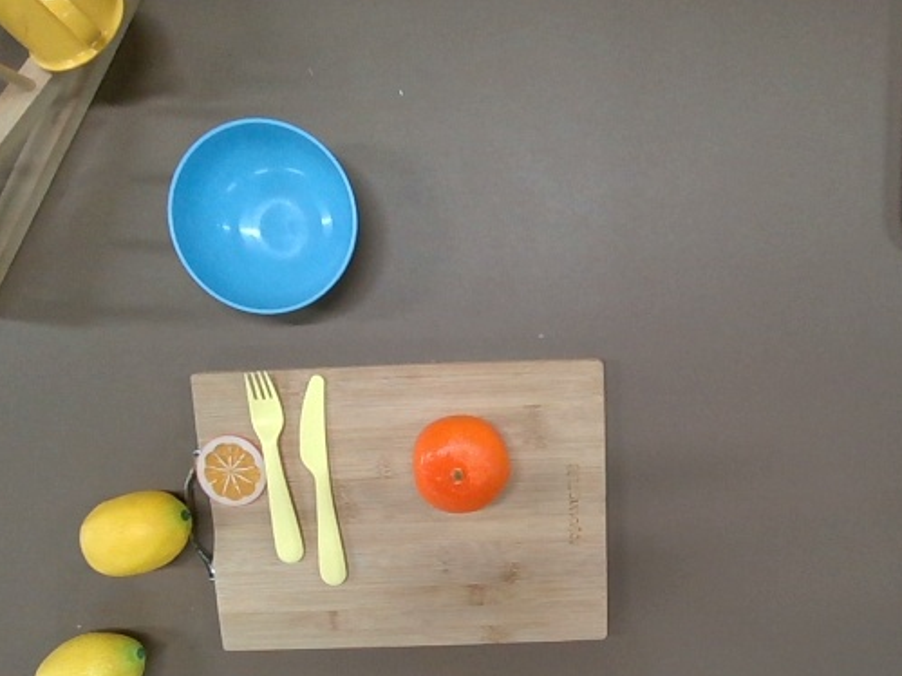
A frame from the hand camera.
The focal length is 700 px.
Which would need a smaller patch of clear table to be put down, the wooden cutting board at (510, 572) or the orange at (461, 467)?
The orange.
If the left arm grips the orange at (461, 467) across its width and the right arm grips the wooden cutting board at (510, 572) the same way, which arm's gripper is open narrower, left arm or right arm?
Left arm.
